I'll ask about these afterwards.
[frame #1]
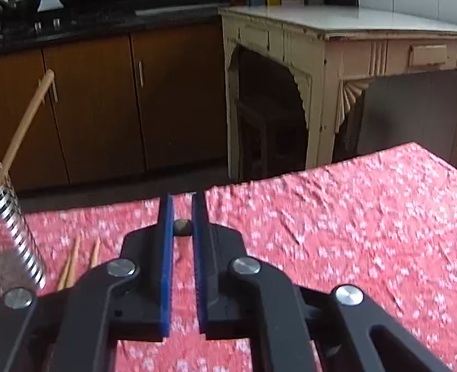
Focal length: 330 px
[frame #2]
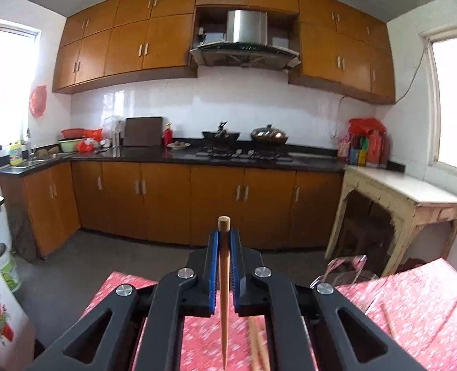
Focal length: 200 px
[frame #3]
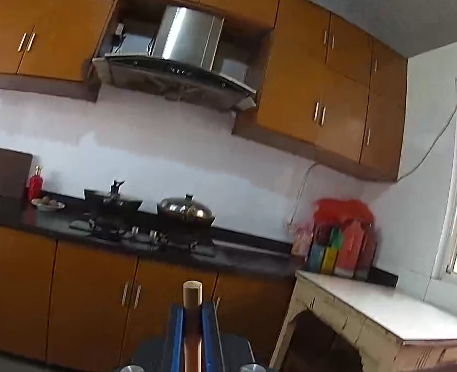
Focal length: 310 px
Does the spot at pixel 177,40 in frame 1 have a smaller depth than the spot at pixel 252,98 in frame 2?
Yes.
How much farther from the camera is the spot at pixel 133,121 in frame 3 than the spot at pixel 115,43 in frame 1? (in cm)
63.0
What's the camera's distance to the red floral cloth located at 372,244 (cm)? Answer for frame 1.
37.1
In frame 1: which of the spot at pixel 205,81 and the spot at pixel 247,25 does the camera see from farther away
spot at pixel 205,81
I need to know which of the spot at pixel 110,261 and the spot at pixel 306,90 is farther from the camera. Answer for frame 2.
spot at pixel 306,90
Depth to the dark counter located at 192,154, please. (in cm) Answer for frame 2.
146.3
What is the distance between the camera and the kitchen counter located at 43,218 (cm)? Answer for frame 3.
130.8
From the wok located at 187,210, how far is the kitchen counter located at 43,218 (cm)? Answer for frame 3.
72.2
